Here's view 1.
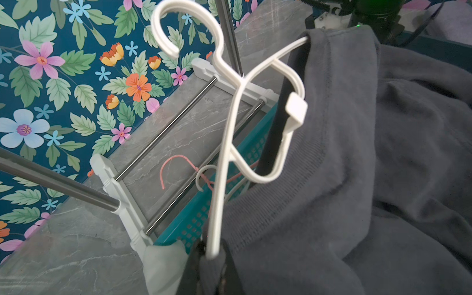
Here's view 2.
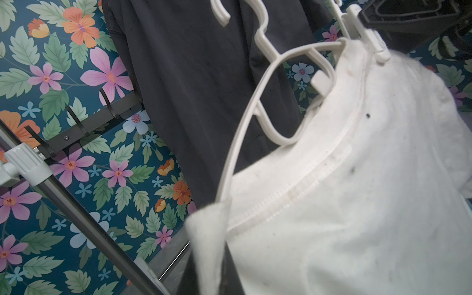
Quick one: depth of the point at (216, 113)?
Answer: The point at (216, 113) sits about 43.7 cm away.
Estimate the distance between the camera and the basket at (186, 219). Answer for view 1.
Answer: Its depth is about 27.9 cm.
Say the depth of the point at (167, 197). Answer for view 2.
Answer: I'd estimate 59.8 cm.
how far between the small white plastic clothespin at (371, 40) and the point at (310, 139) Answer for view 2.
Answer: I get 13.7 cm.
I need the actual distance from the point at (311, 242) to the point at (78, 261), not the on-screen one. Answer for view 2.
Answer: Best guess: 59.9 cm.
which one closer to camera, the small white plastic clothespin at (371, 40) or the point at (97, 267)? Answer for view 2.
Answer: The nearer one is the small white plastic clothespin at (371, 40).
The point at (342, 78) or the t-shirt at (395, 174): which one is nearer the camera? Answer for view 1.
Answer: The point at (342, 78).
